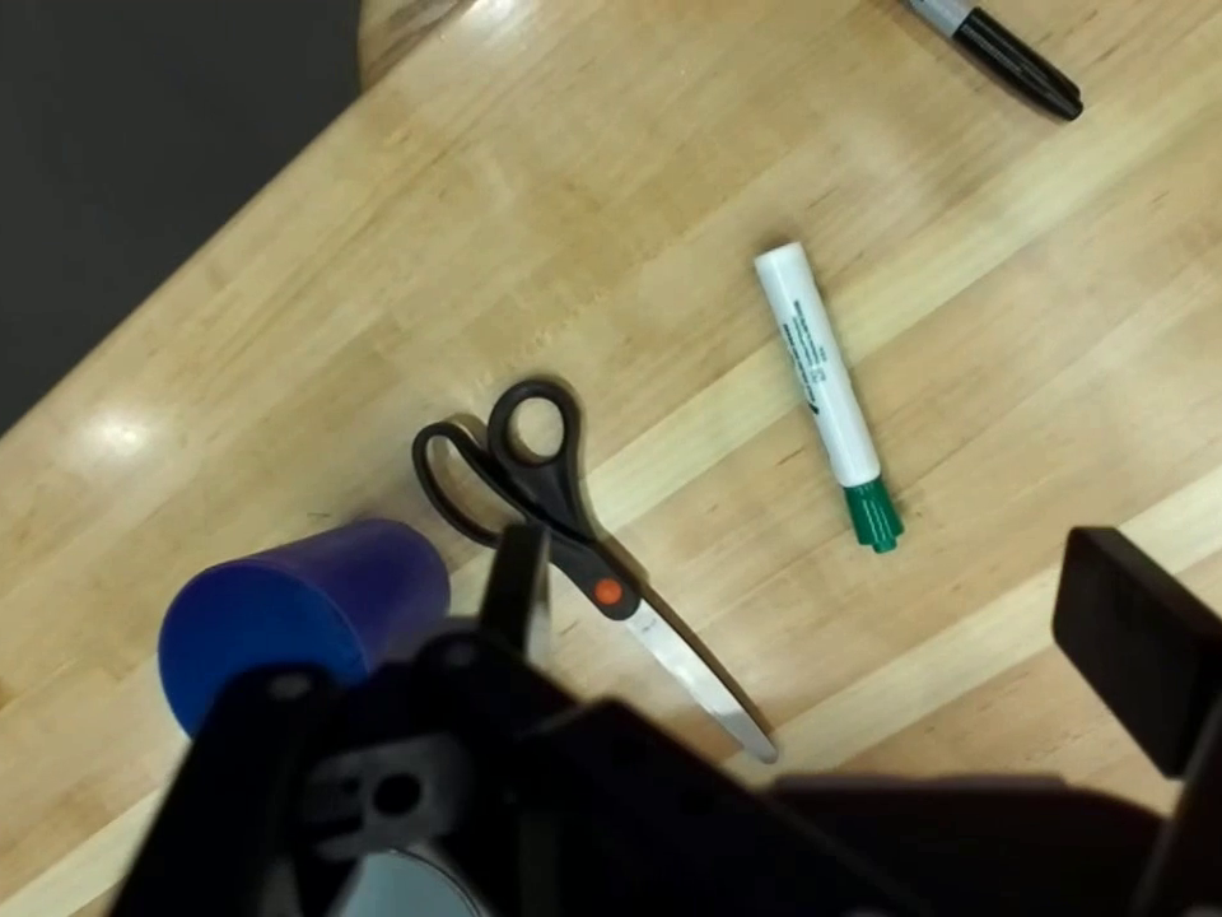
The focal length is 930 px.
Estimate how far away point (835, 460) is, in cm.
34.9
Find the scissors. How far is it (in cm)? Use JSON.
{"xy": [533, 482], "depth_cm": 38.1}
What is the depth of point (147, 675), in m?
0.450
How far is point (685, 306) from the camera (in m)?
0.365
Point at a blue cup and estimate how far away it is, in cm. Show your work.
Pixel: (318, 600)
Opposite edges: (159, 664), (447, 573)
Apparent size = sqrt((447 - 159)**2 + (664 - 573)**2) = 302 px
Physical size ~ 11.2 cm
Depth = focal length * physical size / apparent size = 930 * 11.2 / 302 = 34.5 cm
